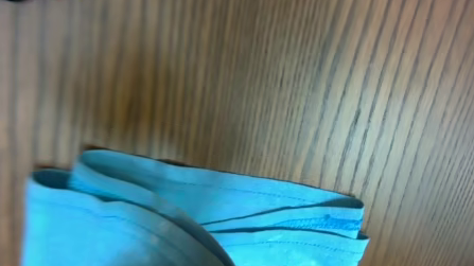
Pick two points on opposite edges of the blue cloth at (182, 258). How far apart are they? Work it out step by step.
True size ~ 19.8 cm
Edges: (22, 258), (360, 258)
Size in pixels = 360 - 22 = 338 px
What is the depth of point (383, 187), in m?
0.22
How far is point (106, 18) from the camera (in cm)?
15.4
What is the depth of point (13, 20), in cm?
14.6
